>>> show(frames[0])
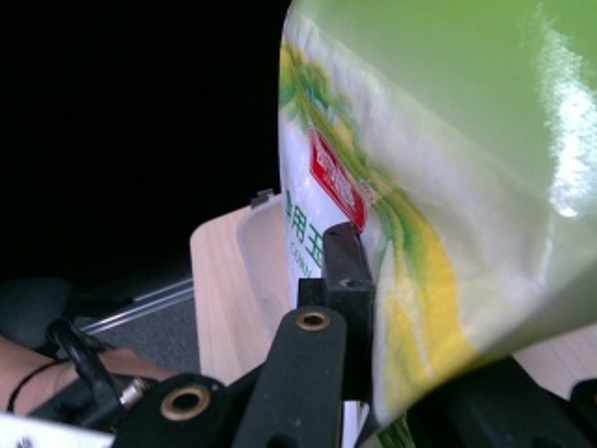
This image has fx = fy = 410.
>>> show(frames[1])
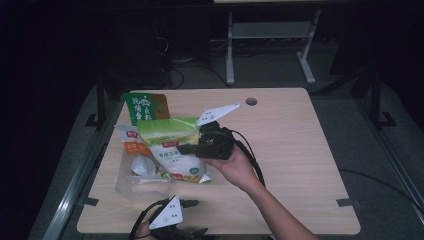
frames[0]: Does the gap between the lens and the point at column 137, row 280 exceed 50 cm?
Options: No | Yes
Yes
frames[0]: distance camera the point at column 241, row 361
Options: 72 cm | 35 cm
35 cm
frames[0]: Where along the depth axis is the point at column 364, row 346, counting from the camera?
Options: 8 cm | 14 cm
8 cm
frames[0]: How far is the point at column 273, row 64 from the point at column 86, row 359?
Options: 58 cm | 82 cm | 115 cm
82 cm
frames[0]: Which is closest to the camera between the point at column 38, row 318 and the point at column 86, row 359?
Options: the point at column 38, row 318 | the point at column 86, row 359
the point at column 86, row 359
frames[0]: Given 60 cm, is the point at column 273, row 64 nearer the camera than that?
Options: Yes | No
No
